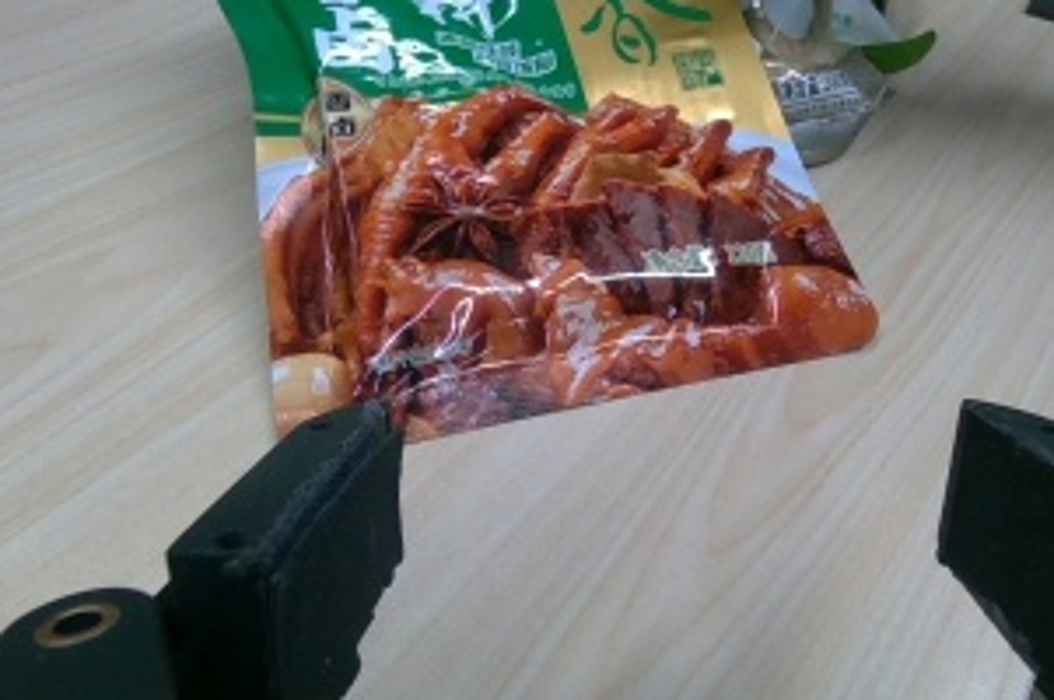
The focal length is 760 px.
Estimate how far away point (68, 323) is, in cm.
20.1
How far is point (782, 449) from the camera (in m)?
0.190
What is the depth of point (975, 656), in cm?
15.8
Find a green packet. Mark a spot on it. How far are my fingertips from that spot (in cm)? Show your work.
Where the fingertips would meet: at (670, 449), depth: about 11.4 cm
Green packet: at (551, 246), depth: about 20.3 cm
Ahead = object depth - fingertip depth = 20.3 - 11.4 = 8.9 cm
Right of the fingertips: about -2.4 cm
Down from the fingertips: about -4.8 cm
Distance = sqrt(ahead^2 + right^2 + down^2) = sqrt(8.9^2 + (-2.4)^2 + (-4.8)^2) = 10.4 cm
